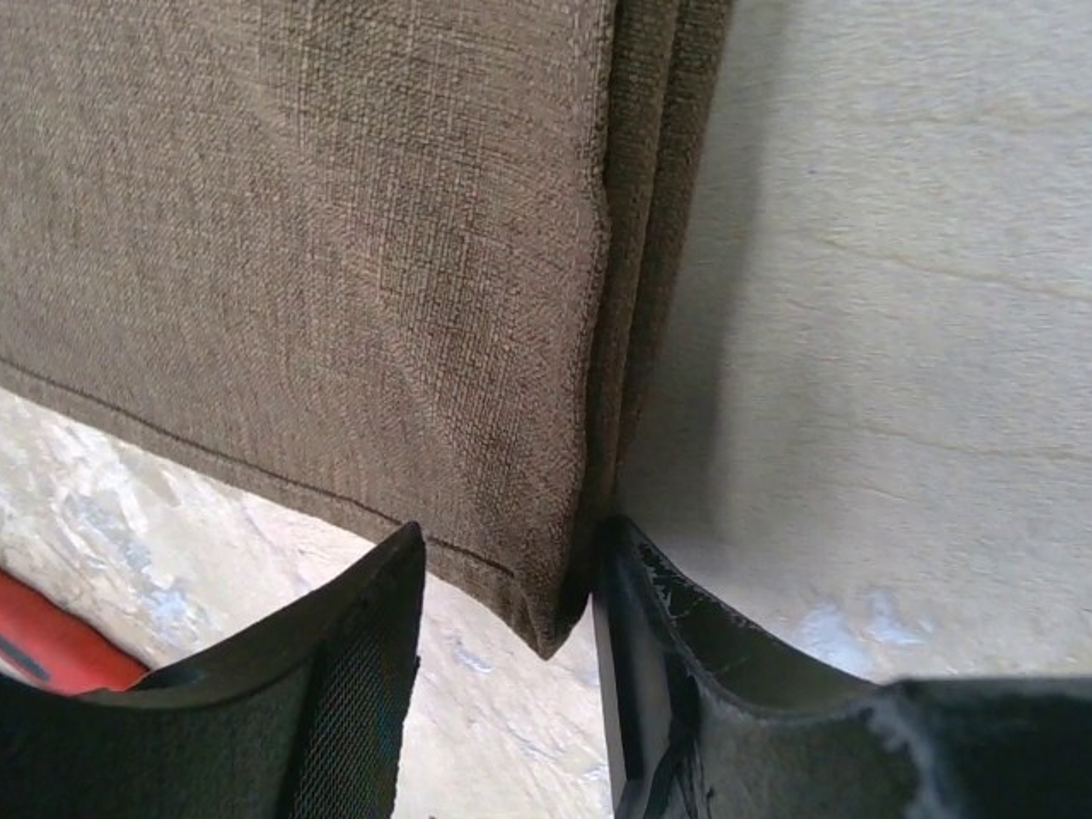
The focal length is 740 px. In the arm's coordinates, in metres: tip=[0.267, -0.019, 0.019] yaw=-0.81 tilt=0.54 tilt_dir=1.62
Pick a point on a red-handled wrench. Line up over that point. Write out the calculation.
Red-handled wrench: pixel (43, 640)
Where the gripper would land: (520, 540)
Error right in the picture ≈ -0.186 m
Error up in the picture ≈ -0.099 m
Picture right, in the arm's axes = (cos(yaw), sin(yaw)) = (cos(-0.81), sin(-0.81)) = (0.689, -0.724)
Picture up, in the arm's axes = (-sin(yaw), cos(yaw)) = (0.724, 0.689)
Move = error right × picture right + error up × picture up = -0.186 × (0.689, -0.724) + (-0.099) × (0.724, 0.689) = (-0.200, 0.066) m
Target = tip + move = (0.267, -0.019) + (-0.200, 0.066) = (0.067, 0.047) m
Length of the move = √((-0.200)² + 0.066²) = 0.211 m
Lined up already (within 0.02 m)? 0.211 ≥ 0.02, so no
